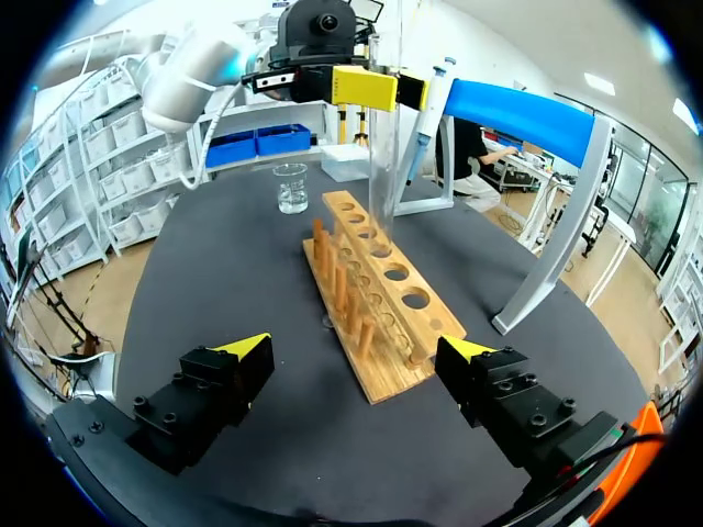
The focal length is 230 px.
How far from the camera would you say the surface at column 167, row 179 is?
Answer: 1.240 m
Please determine whether the surface at column 344, row 224 is closer to the camera than the surface at column 375, row 116.
Answer: nope
Depth of the surface at column 371, row 373 from the viewer?
Answer: 0.188 m
Let me know the depth of the surface at column 409, row 115.
Answer: 2.317 m
Is the gap between the camera and the surface at column 349, row 124 smaller than 1 m?
Answer: nope
